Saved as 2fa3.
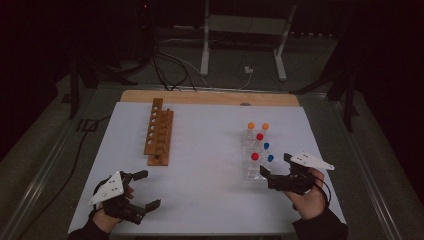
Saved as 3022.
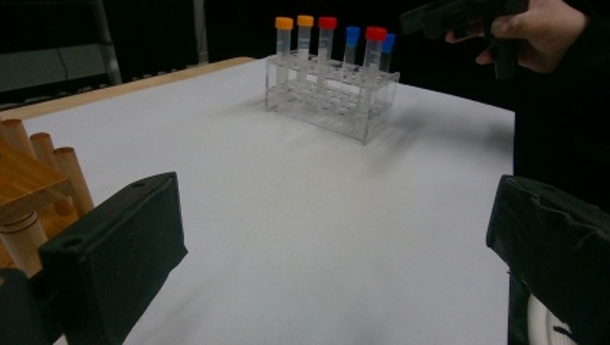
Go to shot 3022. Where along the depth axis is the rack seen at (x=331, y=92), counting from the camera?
Approximately 38 cm.

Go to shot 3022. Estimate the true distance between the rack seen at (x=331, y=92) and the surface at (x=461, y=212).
Straight line: 20 cm.

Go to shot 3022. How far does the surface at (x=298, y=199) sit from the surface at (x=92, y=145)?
Looks like 23 cm.

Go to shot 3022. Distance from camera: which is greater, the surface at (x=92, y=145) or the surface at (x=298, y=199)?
The surface at (x=92, y=145) is further away.

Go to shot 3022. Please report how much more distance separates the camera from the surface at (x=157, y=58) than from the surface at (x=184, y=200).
Estimated 208 cm.

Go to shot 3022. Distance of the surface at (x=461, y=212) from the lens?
It's about 28 cm away.

